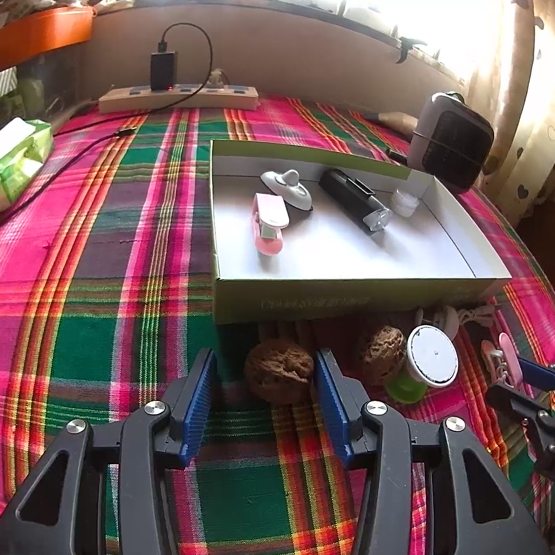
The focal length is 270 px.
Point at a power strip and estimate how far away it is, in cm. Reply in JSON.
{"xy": [176, 93], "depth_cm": 32.0}
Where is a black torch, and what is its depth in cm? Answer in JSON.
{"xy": [355, 200], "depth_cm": 20.5}
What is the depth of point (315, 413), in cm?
12.0
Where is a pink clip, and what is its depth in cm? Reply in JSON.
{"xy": [270, 224], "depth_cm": 15.3}
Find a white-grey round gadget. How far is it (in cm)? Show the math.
Location: (287, 188)
Edges: (273, 171), (312, 208)
Size in the image = √((312 - 273)² + (208 - 171)²) = 54 px
Physical size ≈ 4.0 cm
Distance = focal length × physical size / size in the image = 270 × 4.0 / 54 = 20.0 cm
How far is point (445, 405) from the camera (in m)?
0.129
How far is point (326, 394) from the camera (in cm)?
9.6
